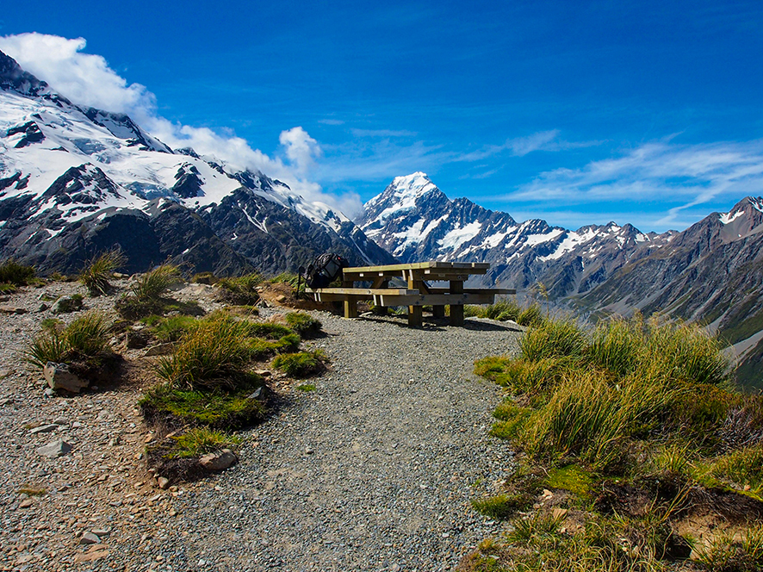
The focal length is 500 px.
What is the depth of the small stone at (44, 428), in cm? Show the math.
Opposite edges: (29, 430), (59, 425)
Physical size ≈ 36.3 cm
Size in the image = sqrt((59 - 29)^2 + (430 - 425)^2) = 30 px
Distance from the camera = focal length * physical size / size in the image = 500 * 36.3 / 30 = 605.0 cm
